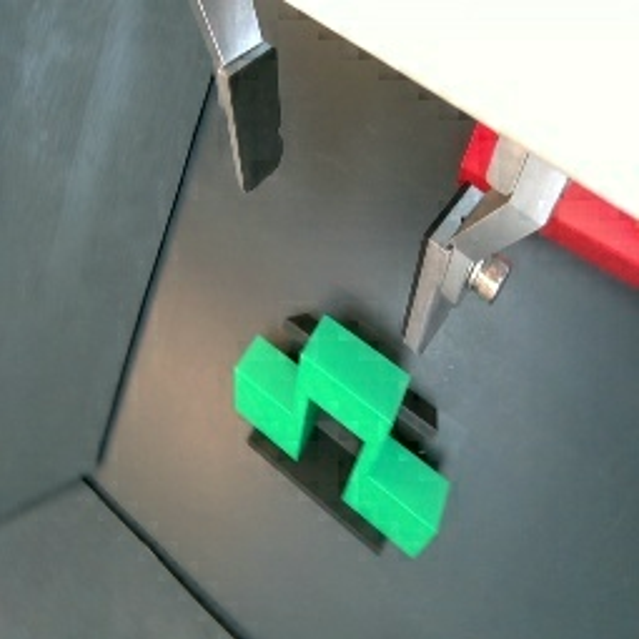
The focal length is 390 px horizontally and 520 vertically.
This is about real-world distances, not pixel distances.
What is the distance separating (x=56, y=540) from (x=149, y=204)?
26.3 cm

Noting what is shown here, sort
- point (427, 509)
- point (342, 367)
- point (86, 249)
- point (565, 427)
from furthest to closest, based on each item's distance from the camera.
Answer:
point (86, 249) > point (565, 427) > point (427, 509) > point (342, 367)

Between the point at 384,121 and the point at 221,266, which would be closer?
the point at 384,121

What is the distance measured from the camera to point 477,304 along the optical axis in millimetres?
293

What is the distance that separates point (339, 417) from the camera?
24.4 centimetres

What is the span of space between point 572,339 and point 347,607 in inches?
9.45

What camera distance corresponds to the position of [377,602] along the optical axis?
1.068ft

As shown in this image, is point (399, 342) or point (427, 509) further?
point (399, 342)

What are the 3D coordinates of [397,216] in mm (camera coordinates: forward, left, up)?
(305, -60, 60)

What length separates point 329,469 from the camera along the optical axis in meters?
0.308

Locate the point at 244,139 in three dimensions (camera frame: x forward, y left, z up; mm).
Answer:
(149, 29, 52)

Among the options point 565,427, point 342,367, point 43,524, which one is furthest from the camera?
point 43,524

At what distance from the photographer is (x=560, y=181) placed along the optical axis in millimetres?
82

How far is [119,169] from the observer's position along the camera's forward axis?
1.073 ft

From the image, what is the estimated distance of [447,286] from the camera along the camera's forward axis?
0.362 feet

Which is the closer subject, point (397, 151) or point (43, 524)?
point (397, 151)

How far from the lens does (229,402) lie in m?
0.355

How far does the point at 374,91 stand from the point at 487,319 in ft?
0.515

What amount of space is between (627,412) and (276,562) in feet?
0.940

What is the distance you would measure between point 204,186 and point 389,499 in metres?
0.252

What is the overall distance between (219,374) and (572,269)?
0.944 feet

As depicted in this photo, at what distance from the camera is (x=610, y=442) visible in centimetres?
27.3

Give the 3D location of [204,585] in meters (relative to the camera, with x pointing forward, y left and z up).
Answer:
(0.373, 0.111, -0.193)
